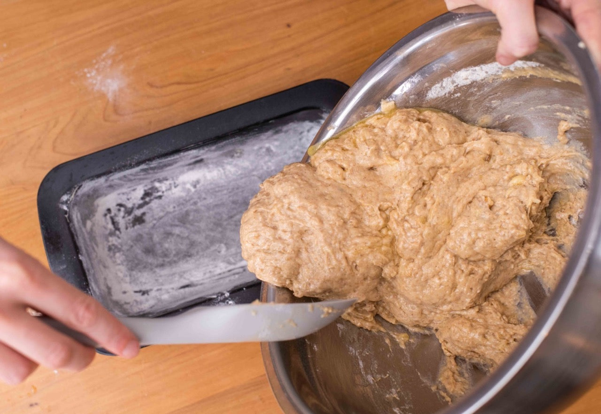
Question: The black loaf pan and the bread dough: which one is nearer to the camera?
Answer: the bread dough

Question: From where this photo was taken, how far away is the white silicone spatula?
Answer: 38.6 cm

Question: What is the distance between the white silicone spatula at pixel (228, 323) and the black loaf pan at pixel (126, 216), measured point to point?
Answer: 22.5 cm

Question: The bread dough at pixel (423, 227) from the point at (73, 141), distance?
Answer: 33.8 cm

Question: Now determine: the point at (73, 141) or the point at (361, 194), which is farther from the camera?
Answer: the point at (73, 141)

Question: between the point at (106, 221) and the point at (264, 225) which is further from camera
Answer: the point at (106, 221)

